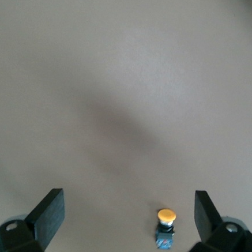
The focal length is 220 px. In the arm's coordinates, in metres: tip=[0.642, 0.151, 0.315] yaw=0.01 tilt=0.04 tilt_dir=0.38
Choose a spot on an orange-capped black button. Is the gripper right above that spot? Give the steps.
Orange-capped black button: at (166, 225)
Spot straight below the gripper: (134, 127)
Offset right in the picture ≈ 0.064 m
Offset up in the picture ≈ -0.212 m
Picture right, in the arm's axes = (cos(yaw), sin(yaw)) = (cos(0.01), sin(0.01)) = (1.000, 0.010)
Picture up, in the arm's axes = (-sin(yaw), cos(yaw)) = (-0.010, 1.000)
Move = offset right · picture right + offset up · picture up = 0.064 · (1.000, 0.010) + (-0.212) · (-0.010, 1.000) = (0.066, -0.211) m
Goal = tip + move = (0.642, 0.151) + (0.066, -0.211) = (0.708, -0.060) m
Length of the move = √(0.066² + (-0.211)²) = 0.221 m
Lined up (within 0.02 m)? 0.221 ≥ 0.02, so no
